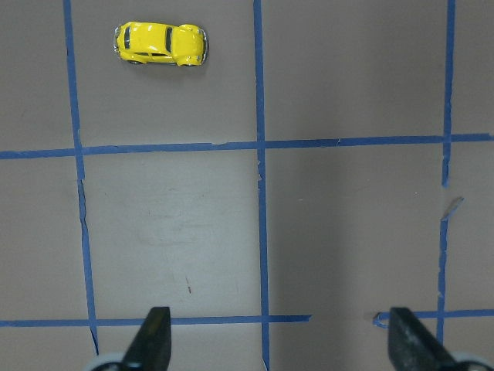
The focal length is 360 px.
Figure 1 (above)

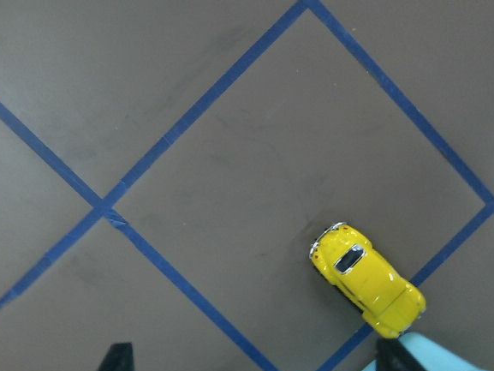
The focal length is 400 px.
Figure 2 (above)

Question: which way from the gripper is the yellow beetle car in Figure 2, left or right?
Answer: right

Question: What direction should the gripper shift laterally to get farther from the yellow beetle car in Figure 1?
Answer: right

